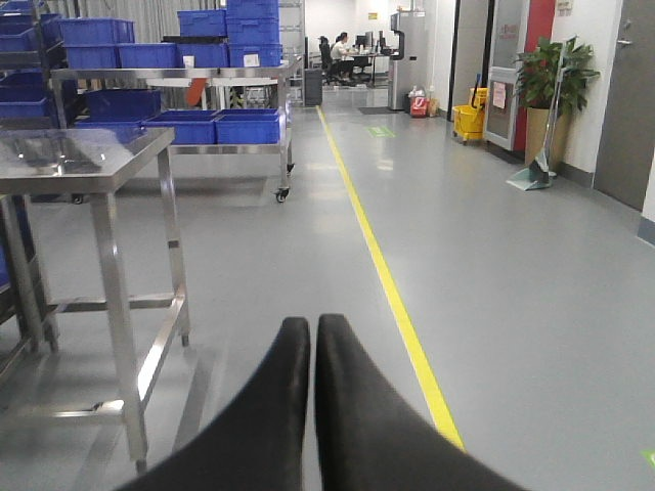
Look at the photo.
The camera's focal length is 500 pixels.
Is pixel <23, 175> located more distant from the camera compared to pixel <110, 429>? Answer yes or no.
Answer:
no
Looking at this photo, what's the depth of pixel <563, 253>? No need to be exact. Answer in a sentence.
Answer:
That's 8 feet.
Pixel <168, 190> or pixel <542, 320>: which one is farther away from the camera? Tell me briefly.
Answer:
Looks like pixel <542, 320>.
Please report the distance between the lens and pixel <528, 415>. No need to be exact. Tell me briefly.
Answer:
Close to 5 feet.
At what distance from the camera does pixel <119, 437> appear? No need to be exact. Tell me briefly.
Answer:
Depth: 5 feet.
